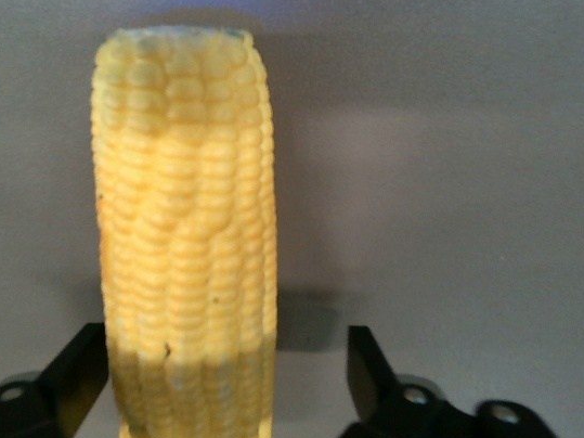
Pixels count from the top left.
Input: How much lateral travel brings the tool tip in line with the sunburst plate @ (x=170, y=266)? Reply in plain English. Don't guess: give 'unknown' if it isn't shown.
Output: unknown
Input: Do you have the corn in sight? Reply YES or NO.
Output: YES.
